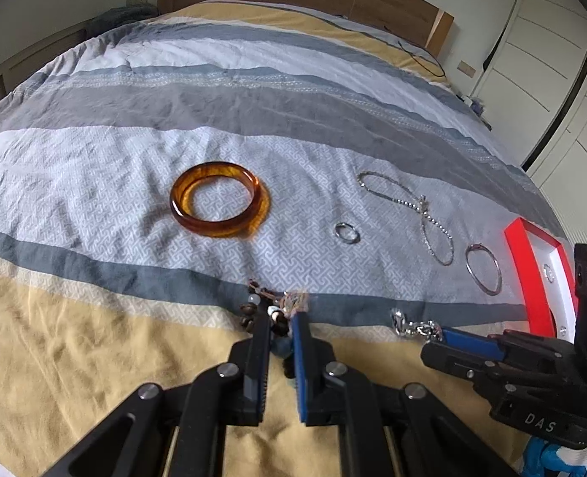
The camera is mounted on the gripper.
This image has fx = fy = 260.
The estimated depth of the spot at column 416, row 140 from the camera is 384 millimeters.
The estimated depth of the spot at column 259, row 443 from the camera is 112 millimeters.
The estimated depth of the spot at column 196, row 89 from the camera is 332 millimeters.
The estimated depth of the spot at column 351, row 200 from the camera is 248 millimeters.
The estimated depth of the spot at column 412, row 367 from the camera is 158 millimeters.
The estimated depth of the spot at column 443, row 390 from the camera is 151 millimeters.
